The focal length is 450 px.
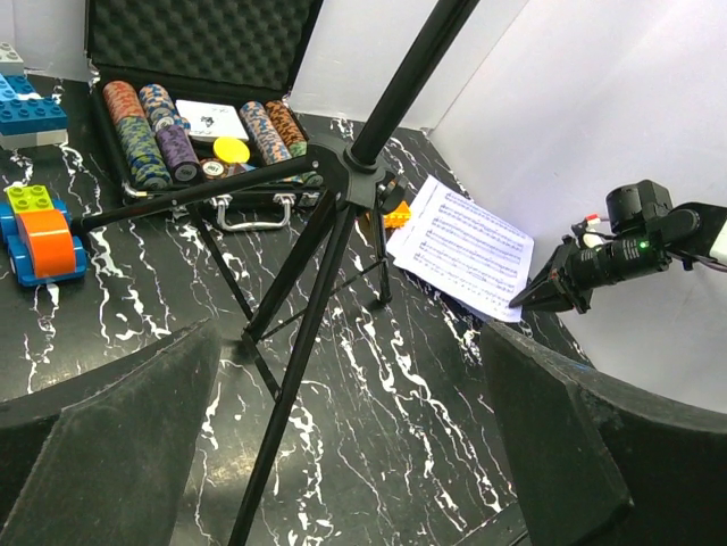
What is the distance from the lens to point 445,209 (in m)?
0.84

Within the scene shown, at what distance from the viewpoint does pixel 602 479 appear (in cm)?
7.7

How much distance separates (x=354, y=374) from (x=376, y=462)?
10.0 centimetres

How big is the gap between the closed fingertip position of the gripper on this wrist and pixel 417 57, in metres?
0.18

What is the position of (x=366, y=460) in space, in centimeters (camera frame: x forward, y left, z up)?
(46.5, -1.2, -19.2)

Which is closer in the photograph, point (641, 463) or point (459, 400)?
point (641, 463)

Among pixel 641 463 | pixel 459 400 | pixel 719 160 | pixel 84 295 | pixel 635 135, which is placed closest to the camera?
pixel 641 463

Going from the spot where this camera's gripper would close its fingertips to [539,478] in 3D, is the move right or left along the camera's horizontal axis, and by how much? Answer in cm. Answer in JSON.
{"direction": "right", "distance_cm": 4.5}

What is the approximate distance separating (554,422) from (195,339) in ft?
0.32

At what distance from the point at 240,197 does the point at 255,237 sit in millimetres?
54

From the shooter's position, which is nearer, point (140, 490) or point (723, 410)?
point (140, 490)

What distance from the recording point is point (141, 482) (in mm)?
96

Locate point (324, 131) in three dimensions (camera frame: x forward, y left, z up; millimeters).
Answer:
(821, 57, 268)

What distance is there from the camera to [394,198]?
31.1cm

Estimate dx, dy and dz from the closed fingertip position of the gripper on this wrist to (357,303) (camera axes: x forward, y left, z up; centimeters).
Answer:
(44.6, -0.5, -1.7)

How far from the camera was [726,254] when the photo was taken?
0.47m

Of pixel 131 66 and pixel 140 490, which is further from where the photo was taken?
pixel 131 66

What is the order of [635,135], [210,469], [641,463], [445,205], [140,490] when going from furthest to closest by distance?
[445,205] > [635,135] > [210,469] > [140,490] > [641,463]

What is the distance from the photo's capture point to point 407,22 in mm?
770

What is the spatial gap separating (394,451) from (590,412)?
43.9 centimetres

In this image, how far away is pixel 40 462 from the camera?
0.06m

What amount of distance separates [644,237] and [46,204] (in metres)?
0.67

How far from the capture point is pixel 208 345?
13.9cm

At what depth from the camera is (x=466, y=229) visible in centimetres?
83.0

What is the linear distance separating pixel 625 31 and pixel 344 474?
2.597 ft

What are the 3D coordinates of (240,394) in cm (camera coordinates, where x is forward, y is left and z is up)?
(44.3, 11.5, -11.7)

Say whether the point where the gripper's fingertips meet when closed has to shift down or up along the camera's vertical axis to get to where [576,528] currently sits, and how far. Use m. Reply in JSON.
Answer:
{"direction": "down", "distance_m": 0.031}
